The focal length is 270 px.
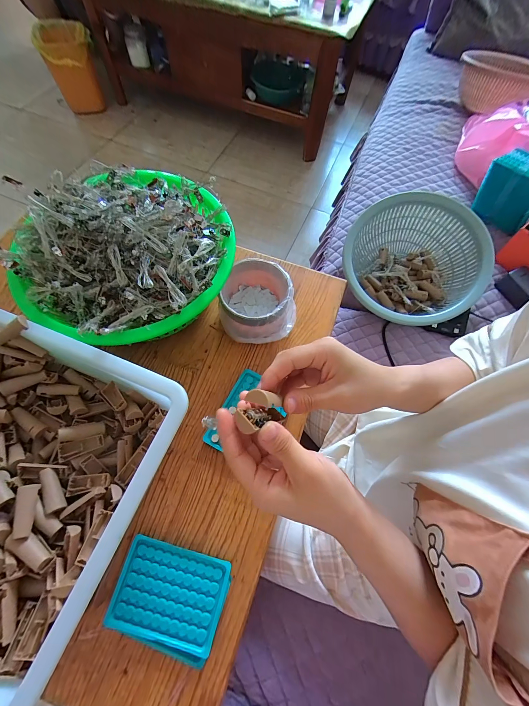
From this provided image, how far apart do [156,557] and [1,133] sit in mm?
1949

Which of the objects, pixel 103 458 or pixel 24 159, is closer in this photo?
pixel 103 458

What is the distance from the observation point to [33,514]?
294mm

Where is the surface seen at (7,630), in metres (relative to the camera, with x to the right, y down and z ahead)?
(-0.243, 0.262, 0.257)

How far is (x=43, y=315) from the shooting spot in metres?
0.363

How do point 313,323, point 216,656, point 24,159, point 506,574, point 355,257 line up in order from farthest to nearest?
point 24,159 → point 355,257 → point 313,323 → point 216,656 → point 506,574

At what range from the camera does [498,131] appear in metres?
0.711

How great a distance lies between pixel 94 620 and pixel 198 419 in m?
0.264

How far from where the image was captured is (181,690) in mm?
316

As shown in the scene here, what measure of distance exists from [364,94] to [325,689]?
101.51 inches

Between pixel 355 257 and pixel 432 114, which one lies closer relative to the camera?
pixel 355 257

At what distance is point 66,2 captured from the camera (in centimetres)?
134.9

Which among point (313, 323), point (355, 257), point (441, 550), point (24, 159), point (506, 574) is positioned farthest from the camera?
point (24, 159)

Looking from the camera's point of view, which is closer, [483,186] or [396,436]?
[396,436]

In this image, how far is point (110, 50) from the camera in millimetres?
1358

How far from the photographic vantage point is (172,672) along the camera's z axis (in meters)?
0.322

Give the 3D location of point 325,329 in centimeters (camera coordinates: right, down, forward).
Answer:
(11.2, -4.3, 50.6)

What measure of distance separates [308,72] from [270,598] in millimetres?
1904

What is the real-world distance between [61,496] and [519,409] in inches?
18.17

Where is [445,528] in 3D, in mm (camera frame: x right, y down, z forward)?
(151, 146, 228)

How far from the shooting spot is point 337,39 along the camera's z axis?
105.3cm

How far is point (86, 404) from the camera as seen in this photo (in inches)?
14.82

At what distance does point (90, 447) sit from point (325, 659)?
45.1cm
